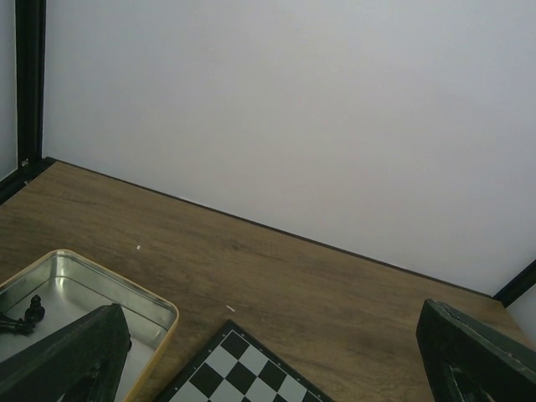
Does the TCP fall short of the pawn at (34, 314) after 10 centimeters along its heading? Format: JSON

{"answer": true}

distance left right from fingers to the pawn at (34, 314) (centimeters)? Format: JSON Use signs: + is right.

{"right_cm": -27.9}

